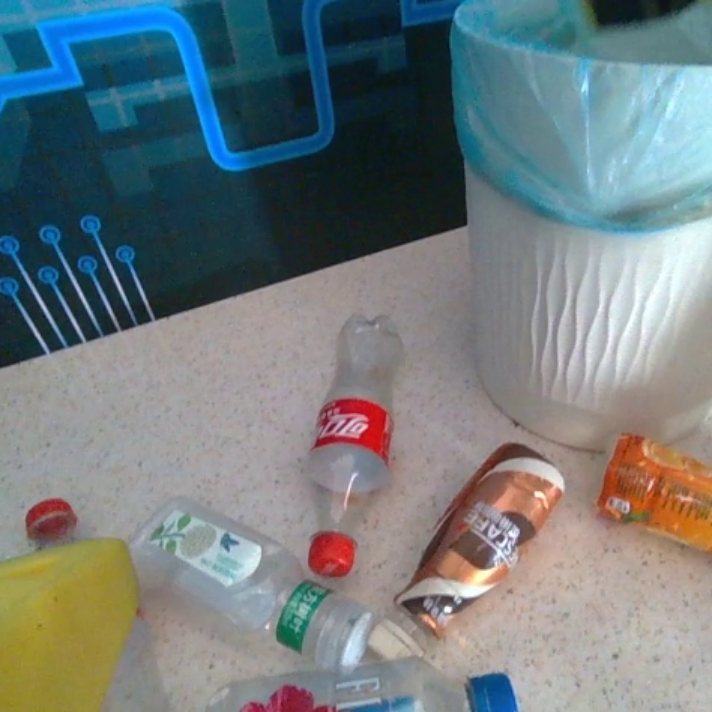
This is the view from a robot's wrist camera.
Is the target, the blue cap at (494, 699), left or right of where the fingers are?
Right, no doubt.

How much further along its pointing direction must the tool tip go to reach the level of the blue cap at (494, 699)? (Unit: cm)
It's 12.6 cm.

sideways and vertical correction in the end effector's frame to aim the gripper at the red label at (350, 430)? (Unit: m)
The gripper should go 0.052 m to the left and 0.169 m down.

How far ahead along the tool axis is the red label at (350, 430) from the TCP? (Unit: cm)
Approx. 29.1 cm.

